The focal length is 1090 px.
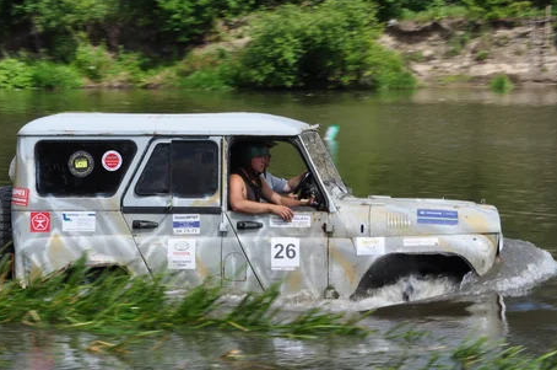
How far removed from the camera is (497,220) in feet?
29.9

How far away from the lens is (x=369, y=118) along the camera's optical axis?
2764 centimetres

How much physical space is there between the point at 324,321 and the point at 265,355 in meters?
0.73

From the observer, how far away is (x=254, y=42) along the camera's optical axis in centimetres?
3888

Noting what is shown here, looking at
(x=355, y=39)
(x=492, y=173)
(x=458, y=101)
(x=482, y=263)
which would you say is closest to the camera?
(x=482, y=263)

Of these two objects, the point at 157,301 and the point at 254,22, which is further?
the point at 254,22

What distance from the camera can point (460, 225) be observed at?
353 inches

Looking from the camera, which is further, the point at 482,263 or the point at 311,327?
the point at 482,263

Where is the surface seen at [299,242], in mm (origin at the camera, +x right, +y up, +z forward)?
(175, -471, 8893)

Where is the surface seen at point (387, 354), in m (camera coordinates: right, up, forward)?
(0.74, -1.16, 7.47)

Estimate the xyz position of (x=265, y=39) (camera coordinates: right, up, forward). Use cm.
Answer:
(-46, 512, 3843)

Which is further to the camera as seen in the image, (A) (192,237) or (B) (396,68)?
(B) (396,68)

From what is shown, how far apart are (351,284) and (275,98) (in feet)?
83.7

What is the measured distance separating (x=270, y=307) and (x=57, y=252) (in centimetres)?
179

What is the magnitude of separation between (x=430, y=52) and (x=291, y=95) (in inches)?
279

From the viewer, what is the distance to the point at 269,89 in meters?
38.4

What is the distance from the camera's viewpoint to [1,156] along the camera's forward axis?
20.5 metres

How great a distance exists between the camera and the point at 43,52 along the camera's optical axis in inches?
1726

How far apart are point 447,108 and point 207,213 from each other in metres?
21.4

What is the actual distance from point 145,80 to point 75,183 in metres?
32.7

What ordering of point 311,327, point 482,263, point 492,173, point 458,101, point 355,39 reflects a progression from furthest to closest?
point 355,39, point 458,101, point 492,173, point 482,263, point 311,327

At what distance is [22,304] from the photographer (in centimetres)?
769

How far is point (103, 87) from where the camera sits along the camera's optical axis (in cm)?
4081
